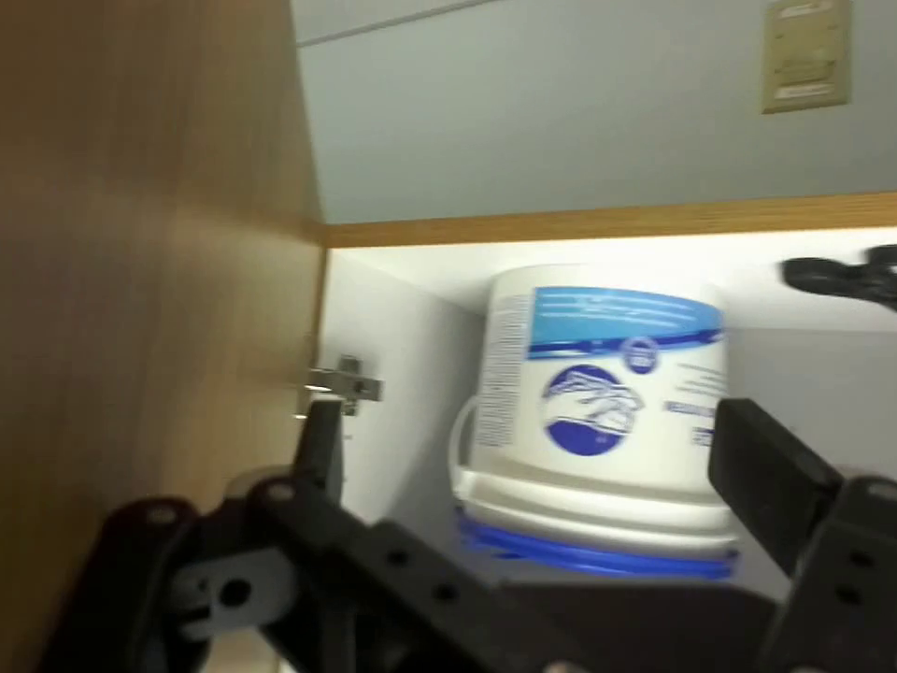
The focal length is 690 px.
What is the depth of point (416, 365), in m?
0.60
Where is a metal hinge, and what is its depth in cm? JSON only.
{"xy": [337, 381], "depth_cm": 48.5}
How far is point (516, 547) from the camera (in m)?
0.44
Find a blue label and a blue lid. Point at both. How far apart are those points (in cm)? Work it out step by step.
Blue label: pixel (591, 405), depth ≈ 42.9 cm
Blue lid: pixel (583, 559), depth ≈ 41.6 cm
Difference across the image ≈ 9.3 cm
Depth difference = 42.9 - 41.6 = 1.3 cm
Distance = √(difference across the image² + depth difference²) = √(9.3² + 1.3²) = 9.4 cm
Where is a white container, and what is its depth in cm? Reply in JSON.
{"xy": [583, 489], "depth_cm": 42.5}
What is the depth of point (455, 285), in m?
0.56
